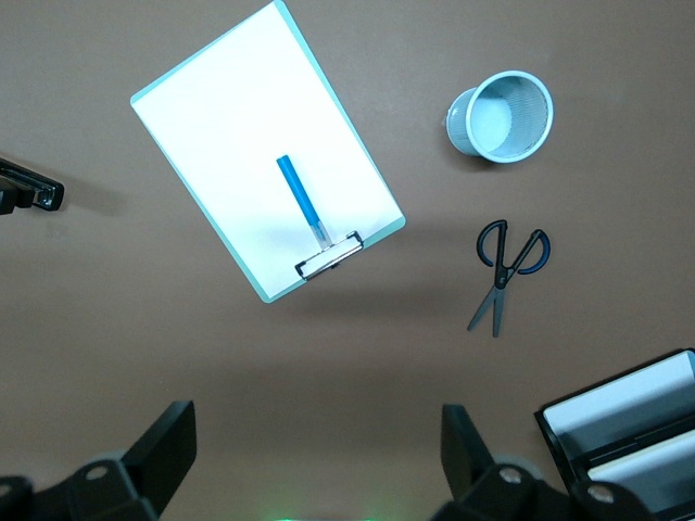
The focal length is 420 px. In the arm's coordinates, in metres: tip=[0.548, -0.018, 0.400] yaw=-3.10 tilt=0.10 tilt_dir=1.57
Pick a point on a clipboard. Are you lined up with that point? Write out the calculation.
Clipboard: at (252, 102)
Going straight down, the gripper lands at: (339, 242)
Error right in the picture ≈ -0.104 m
Error up in the picture ≈ 0.176 m
Picture right, in the arm's axes = (cos(yaw), sin(yaw)) = (cos(-3.10), sin(-3.10)) = (-0.999, -0.042)
Picture up, in the arm's axes = (-sin(yaw), cos(yaw)) = (0.042, -0.999)
Move = error right · picture right + error up · picture up = -0.104 · (-0.999, -0.042) + 0.176 · (0.042, -0.999) = (0.111, -0.171) m
Goal = tip + move = (0.548, -0.018) + (0.111, -0.171) = (0.659, -0.189) m
Length of the move = √(0.111² + (-0.171)²) = 0.204 m
Lined up (within 0.02 m)? 0.204 ≥ 0.02, so no
